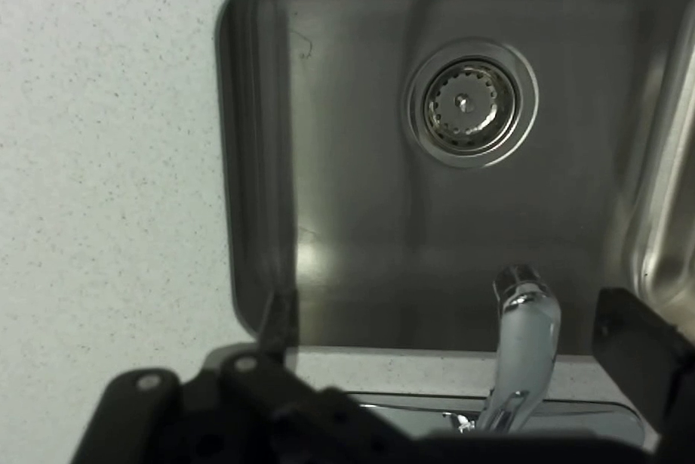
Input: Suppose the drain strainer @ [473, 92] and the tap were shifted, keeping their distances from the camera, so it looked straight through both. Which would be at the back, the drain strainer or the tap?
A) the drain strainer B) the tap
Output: A)
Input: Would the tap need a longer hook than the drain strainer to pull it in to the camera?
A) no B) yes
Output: A)
